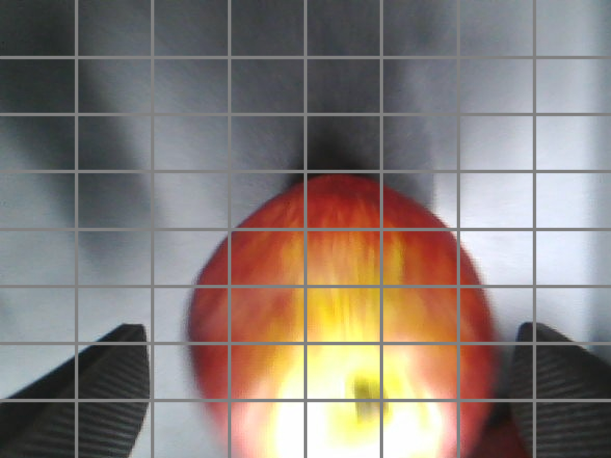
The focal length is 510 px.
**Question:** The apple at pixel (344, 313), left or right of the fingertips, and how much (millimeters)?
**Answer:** 2 mm right, roughly.

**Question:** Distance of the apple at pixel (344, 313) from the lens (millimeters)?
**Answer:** 96 mm, roughly.

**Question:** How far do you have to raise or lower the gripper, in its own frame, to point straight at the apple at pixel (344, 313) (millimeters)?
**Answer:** Moving 23 mm up aligns it.

